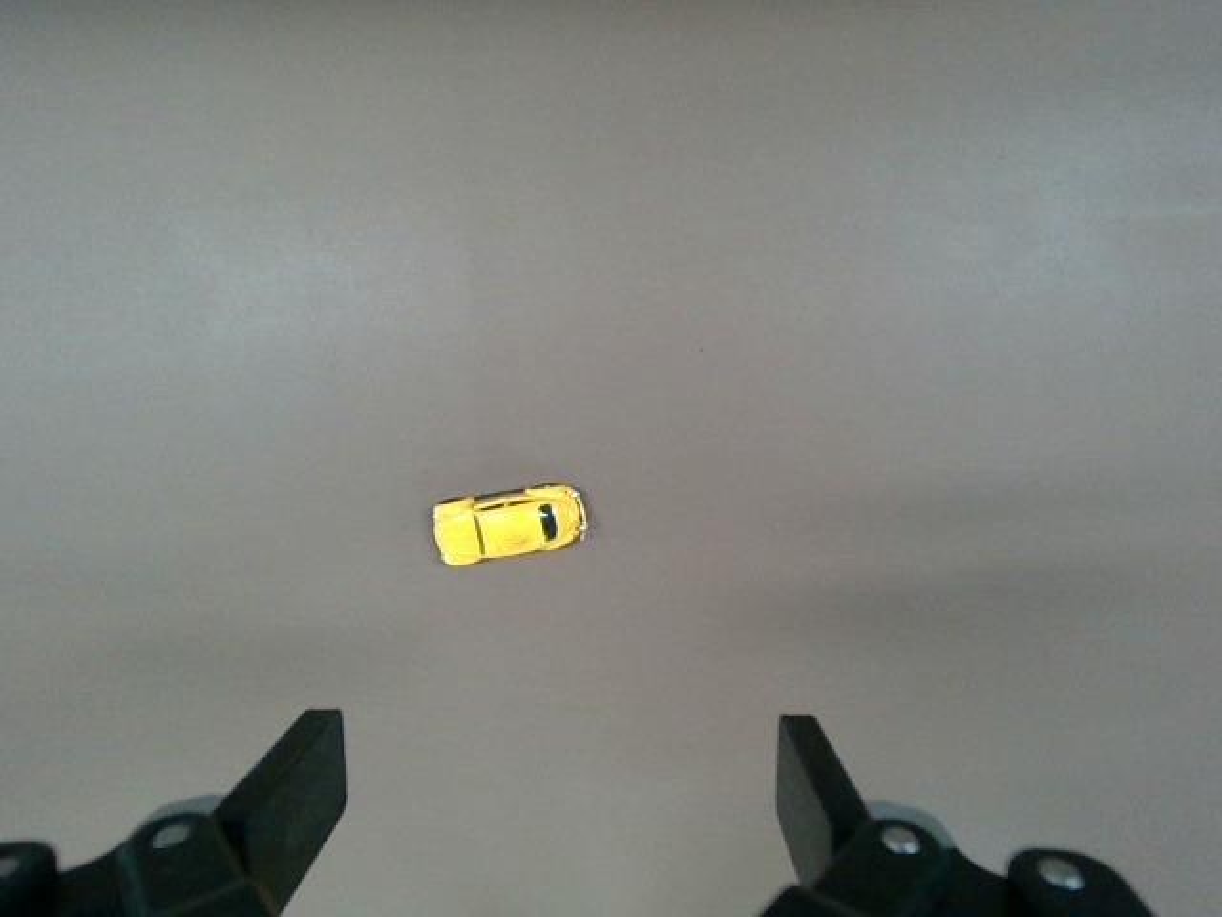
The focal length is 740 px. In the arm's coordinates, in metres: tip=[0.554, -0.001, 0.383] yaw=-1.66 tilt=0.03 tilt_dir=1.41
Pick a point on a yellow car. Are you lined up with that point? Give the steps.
Yellow car: at (506, 524)
Spot straight below the gripper: (610, 483)
Gap right in the picture ~ -0.071 m
Gap up in the picture ~ -0.023 m
Picture right, in the arm's axes = (cos(yaw), sin(yaw)) = (cos(-1.66), sin(-1.66)) = (-0.089, -0.996)
Picture up, in the arm's axes = (-sin(yaw), cos(yaw)) = (0.996, -0.089)
Move = gap right * picture right + gap up * picture up = -0.071 * (-0.089, -0.996) + (-0.023) * (0.996, -0.089) = (-0.017, 0.073) m
Goal = tip + move = (0.554, -0.001) + (-0.017, 0.073) = (0.537, 0.072) m
Distance to move = sqrt((-0.017)**2 + 0.073**2) = 0.075 m
Lined up (within 0.02 m)? 0.075 >= 0.02, so no
